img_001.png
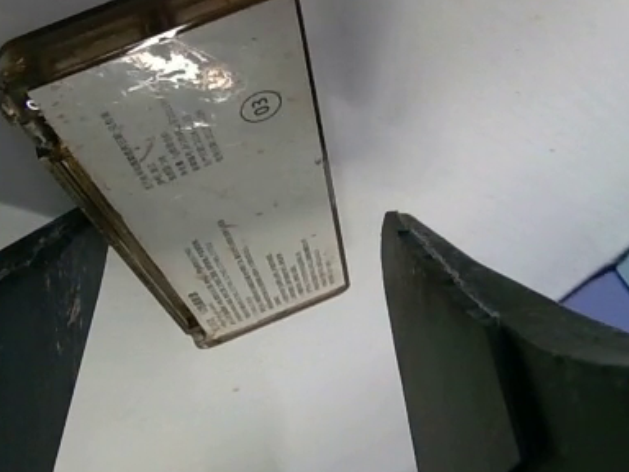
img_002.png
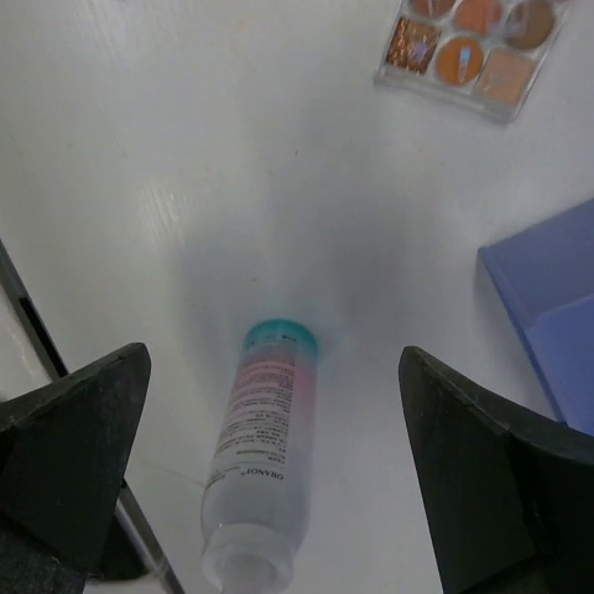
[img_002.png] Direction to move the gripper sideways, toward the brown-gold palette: right.
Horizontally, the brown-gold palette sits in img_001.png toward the left.
